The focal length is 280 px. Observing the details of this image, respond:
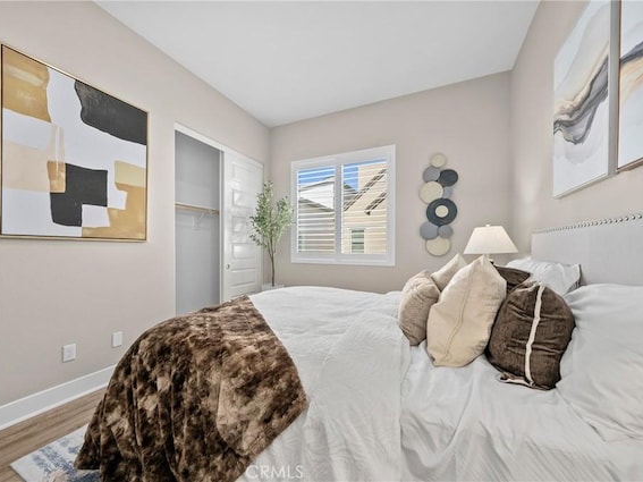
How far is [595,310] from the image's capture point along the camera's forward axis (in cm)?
87

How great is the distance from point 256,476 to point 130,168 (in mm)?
2457

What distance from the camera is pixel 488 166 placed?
10.0 feet

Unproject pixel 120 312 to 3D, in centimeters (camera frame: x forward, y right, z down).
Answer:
(229, -168, 60)

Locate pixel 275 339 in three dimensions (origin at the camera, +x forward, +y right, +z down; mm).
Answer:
(1153, -195, 412)

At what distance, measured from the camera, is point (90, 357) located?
6.85 feet

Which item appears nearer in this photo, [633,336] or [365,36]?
[633,336]

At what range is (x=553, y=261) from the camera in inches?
66.4

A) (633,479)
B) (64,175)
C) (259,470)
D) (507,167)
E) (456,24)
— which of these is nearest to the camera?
(633,479)

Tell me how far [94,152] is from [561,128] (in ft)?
10.6

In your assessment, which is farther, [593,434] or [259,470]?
[259,470]

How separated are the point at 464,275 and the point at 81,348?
8.58 ft

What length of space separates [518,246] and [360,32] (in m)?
2.49

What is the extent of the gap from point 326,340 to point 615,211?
1403 millimetres

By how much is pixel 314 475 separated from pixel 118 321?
7.23 ft

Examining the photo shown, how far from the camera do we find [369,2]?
2.13 metres

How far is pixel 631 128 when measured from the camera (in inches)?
43.8

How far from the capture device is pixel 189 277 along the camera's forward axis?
360 cm

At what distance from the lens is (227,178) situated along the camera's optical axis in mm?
3456

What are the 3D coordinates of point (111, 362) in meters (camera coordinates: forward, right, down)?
(2.24, -1.71, 0.99)

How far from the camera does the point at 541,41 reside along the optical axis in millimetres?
2127

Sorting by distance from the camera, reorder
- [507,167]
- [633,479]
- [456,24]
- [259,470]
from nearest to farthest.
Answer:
[633,479], [259,470], [456,24], [507,167]

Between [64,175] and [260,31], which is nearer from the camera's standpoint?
[64,175]
